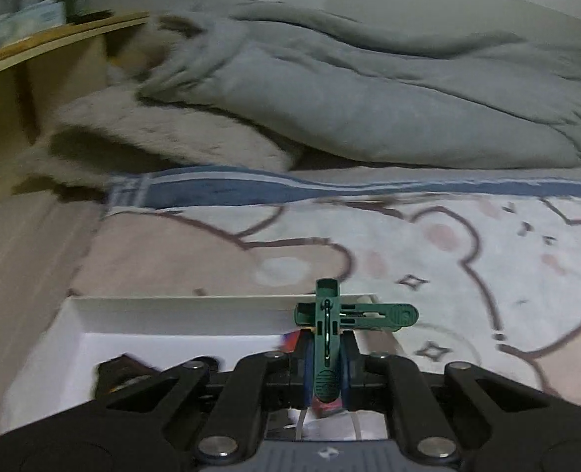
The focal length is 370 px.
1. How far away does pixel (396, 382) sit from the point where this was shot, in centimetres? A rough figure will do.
~8 centimetres.
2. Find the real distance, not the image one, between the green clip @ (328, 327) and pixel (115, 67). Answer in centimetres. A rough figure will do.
~117 centimetres.
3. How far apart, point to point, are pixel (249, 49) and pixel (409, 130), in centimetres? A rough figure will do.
~34 centimetres.
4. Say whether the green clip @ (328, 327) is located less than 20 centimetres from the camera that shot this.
Yes.
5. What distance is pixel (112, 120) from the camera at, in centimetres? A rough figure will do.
~53 centimetres.
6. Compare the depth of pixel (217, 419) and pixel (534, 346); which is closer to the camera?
Pixel (217, 419).
